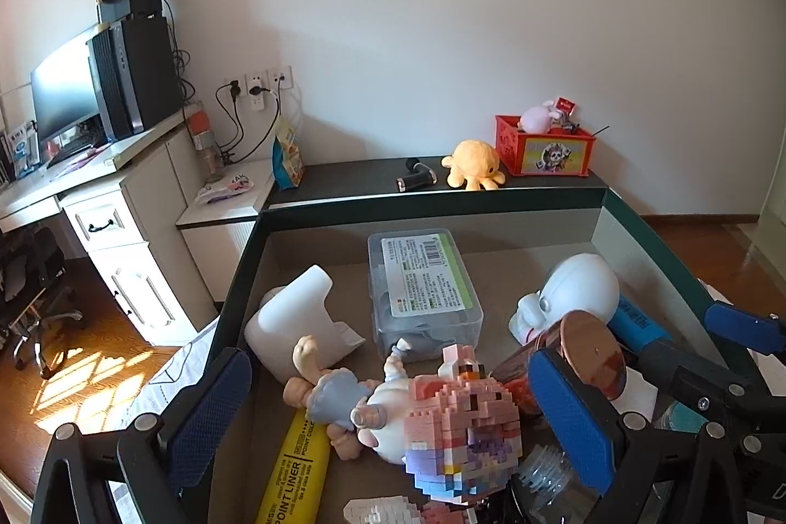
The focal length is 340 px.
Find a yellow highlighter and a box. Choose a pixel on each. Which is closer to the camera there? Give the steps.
Yellow highlighter: at (289, 505), depth ≈ 11.0 cm
Box: at (422, 293), depth ≈ 18.4 cm
Compare the depths: 11.0 < 18.4
Closer to the camera: yellow highlighter
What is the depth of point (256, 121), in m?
1.063
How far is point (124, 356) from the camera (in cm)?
97.5
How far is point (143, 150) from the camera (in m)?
0.746
